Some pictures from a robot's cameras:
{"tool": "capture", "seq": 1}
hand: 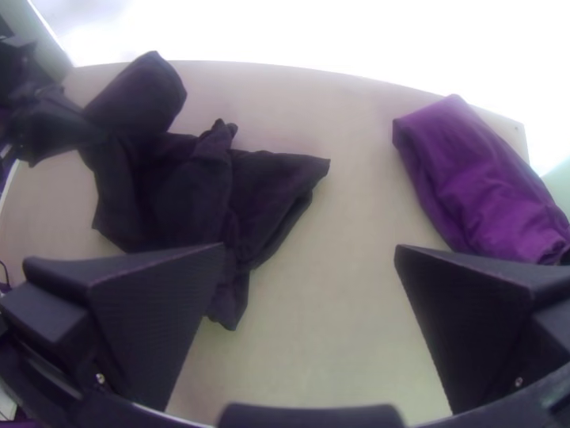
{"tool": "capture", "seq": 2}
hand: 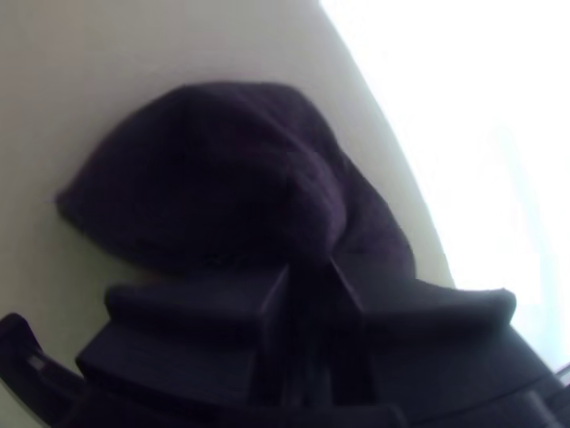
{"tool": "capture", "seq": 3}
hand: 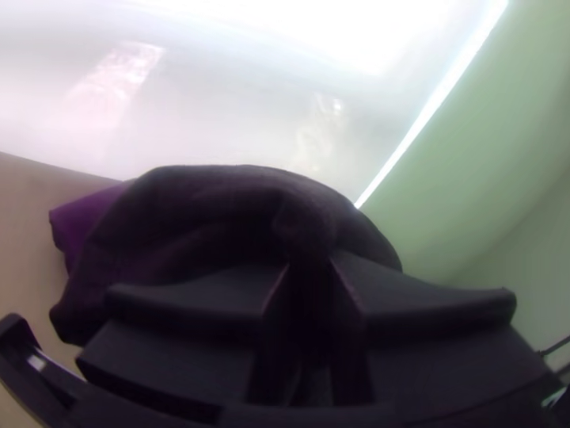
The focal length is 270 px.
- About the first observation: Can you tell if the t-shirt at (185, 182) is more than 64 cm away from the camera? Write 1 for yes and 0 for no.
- 0
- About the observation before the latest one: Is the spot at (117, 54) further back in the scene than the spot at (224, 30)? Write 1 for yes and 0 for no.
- 0
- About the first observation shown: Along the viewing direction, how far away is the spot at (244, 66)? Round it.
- 43 cm.
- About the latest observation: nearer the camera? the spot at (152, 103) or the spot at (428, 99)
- The spot at (152, 103).
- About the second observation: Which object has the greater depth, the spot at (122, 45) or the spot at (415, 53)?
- The spot at (415, 53).
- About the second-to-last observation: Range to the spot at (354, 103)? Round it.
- 29 cm.
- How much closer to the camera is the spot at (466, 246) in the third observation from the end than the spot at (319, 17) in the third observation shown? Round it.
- 5 cm.
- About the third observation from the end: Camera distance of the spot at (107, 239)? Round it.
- 38 cm.
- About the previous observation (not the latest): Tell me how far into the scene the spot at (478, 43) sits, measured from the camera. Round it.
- 28 cm.
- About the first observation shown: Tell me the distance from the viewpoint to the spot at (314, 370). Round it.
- 28 cm.
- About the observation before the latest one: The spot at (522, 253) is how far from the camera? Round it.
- 33 cm.
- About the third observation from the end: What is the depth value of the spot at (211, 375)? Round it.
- 29 cm.
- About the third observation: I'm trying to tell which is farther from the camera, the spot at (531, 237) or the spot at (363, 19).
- The spot at (531, 237).
